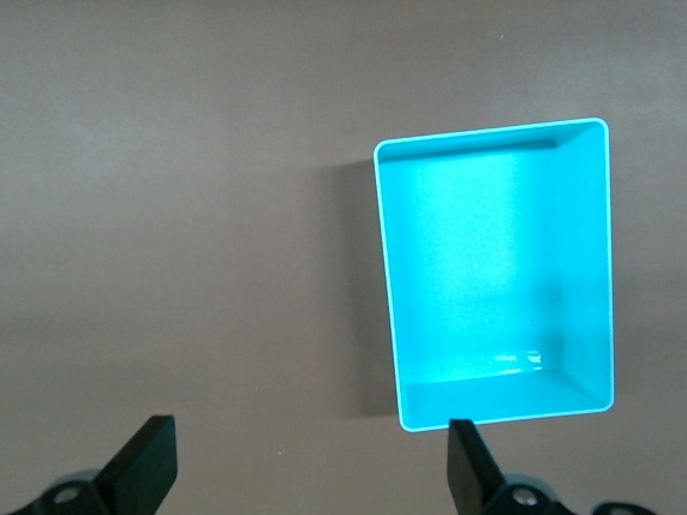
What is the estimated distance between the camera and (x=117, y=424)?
2.054 feet

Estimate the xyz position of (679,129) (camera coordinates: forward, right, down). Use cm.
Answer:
(57.0, 41.8, -16.0)

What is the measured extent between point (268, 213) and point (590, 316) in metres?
0.406

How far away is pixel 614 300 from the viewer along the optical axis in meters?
0.599

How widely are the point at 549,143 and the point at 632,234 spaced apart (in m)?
0.164

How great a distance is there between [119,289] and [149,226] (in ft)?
0.307

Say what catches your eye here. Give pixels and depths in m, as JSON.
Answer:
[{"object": "bin", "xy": [585, 258], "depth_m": 0.535}]

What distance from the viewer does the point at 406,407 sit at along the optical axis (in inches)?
21.83

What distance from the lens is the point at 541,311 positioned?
1.970 ft

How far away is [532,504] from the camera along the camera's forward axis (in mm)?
100

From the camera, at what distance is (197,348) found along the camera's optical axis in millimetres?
611

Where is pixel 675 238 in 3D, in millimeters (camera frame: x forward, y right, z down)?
(588, 427, -25)

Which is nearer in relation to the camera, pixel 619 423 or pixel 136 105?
pixel 136 105

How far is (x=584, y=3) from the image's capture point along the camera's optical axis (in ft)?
1.808

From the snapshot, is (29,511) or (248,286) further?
(248,286)

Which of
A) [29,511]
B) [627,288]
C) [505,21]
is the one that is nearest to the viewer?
[29,511]

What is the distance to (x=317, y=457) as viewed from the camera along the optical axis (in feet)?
2.073

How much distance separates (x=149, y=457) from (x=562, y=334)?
0.585 meters
